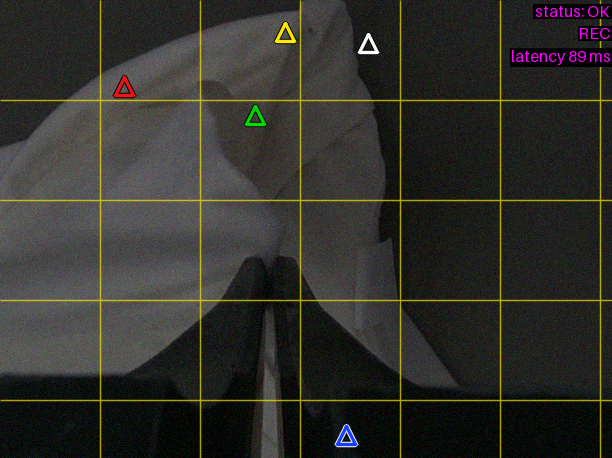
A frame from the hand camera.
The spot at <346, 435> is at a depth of 0.034m.
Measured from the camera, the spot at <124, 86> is 0.252m away.
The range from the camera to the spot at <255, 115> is 0.232m.
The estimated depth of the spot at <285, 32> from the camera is 0.222m.
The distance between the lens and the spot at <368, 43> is 0.244m.
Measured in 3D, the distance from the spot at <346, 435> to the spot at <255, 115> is 0.208m.
